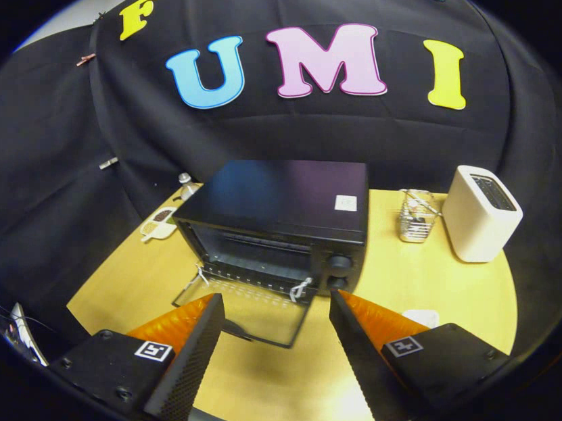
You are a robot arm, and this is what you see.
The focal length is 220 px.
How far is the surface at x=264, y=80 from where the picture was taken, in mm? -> 611 mm.
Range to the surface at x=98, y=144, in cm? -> 81.8 cm.
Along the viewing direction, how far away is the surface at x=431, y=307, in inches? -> 12.1 in.
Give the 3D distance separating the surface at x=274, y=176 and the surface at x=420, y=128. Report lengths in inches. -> 22.0 in.
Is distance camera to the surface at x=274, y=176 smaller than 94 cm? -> Yes.
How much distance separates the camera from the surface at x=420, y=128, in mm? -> 586 mm.
